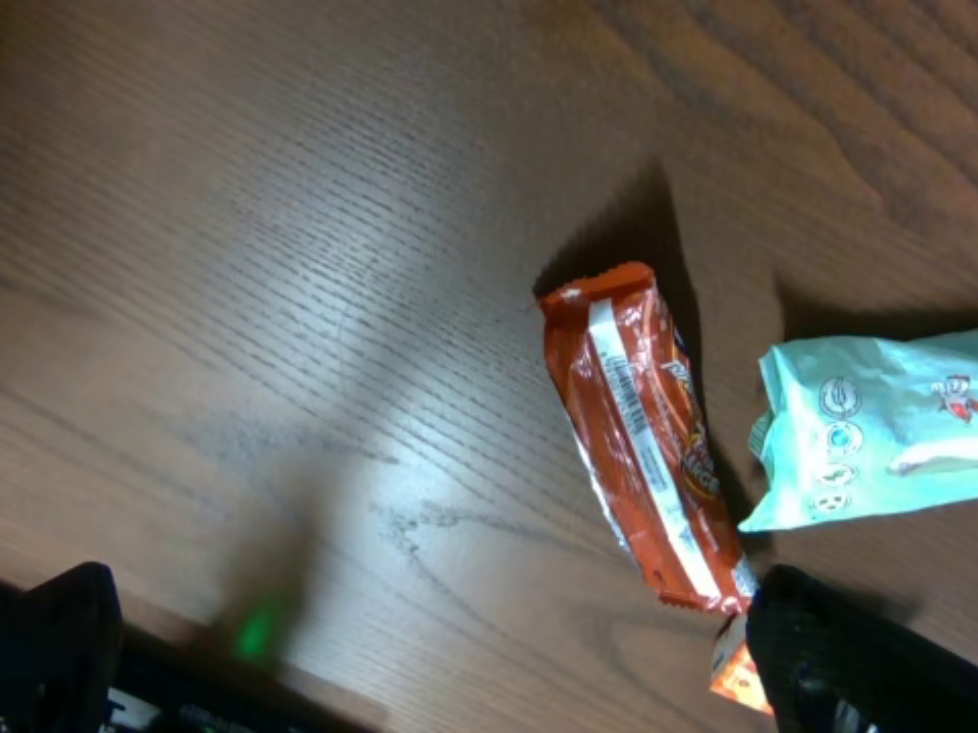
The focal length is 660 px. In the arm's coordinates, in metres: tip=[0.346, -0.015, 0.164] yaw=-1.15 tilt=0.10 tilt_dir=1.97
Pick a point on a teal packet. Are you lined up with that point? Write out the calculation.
Teal packet: at (926, 424)
Going straight down, the gripper lands at: (477, 255)
Error right in the image: about 0.151 m
Error up in the image: about -0.037 m
Image right, in the arm's axes = (cos(yaw), sin(yaw)) = (cos(-1.15), sin(-1.15)) = (0.408, -0.913)
Image up, in the arm's axes = (-sin(yaw), cos(yaw)) = (0.913, 0.408)
Move = error right * image right + error up * image up = 0.151 * (0.408, -0.913) + (-0.037) * (0.913, 0.408) = (0.028, -0.153) m
Goal = tip + move = (0.346, -0.015) + (0.028, -0.153) = (0.374, -0.168) m
Length of the move = sqrt(0.028^2 + (-0.153)^2) = 0.156 m
Lined up (within 0.02 m)? 0.156 >= 0.02, so no
